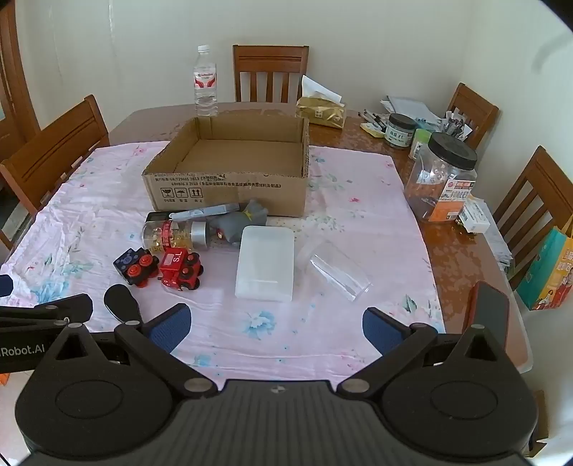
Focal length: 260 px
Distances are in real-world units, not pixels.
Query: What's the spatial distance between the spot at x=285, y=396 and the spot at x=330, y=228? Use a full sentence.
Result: The Euclidean distance from the spot at x=285, y=396 to the spot at x=330, y=228 measures 0.360 metres.
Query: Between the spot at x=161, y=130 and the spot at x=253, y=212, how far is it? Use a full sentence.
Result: distance from the spot at x=253, y=212 to the spot at x=161, y=130 is roughly 0.477 metres
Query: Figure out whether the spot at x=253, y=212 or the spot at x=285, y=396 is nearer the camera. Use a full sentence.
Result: Of the two, the spot at x=285, y=396 and the spot at x=253, y=212, the one nearest the camera is the spot at x=285, y=396.
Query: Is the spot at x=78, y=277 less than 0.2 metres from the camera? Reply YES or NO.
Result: NO.
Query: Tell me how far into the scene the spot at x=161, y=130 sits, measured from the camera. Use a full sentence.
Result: Looking through the camera, the spot at x=161, y=130 is about 0.634 metres away.
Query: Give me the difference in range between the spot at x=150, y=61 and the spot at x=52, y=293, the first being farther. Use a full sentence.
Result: The depth offset of the spot at x=150, y=61 relative to the spot at x=52, y=293 is 0.818 metres.
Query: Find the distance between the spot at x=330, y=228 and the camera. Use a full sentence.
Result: The range from the camera to the spot at x=330, y=228 is 0.399 metres.
